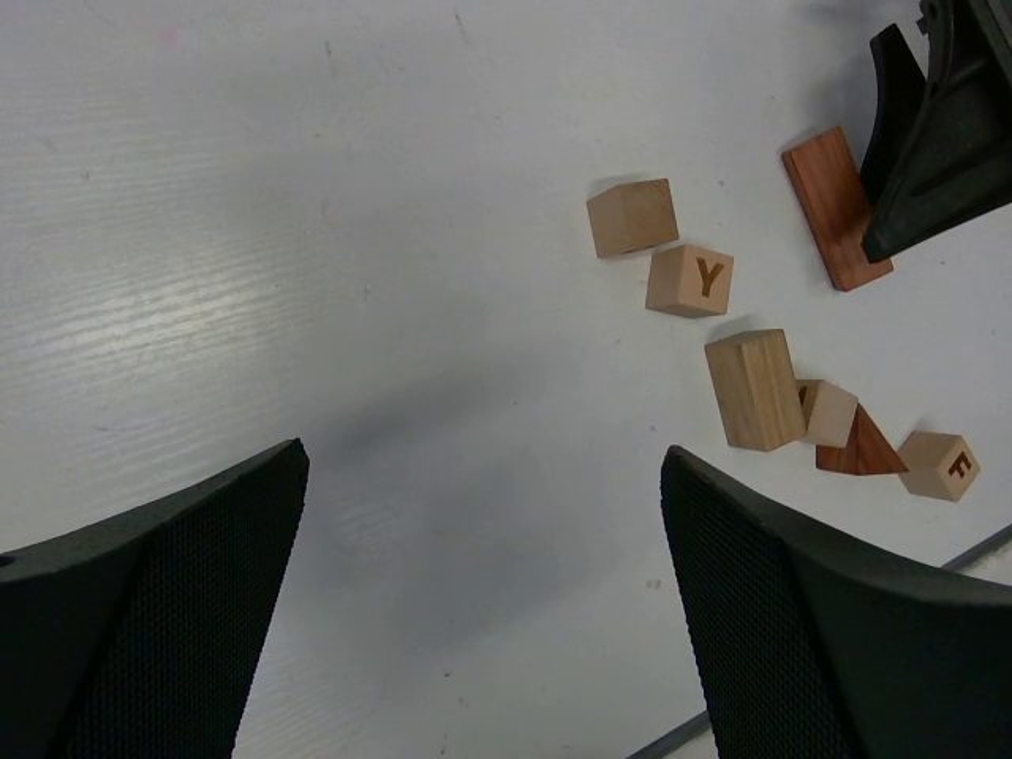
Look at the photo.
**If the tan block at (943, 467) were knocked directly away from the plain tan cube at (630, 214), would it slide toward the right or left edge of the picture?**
right

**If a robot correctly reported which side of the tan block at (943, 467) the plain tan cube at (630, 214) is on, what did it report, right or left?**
left

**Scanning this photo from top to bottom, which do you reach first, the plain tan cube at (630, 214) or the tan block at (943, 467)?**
the plain tan cube

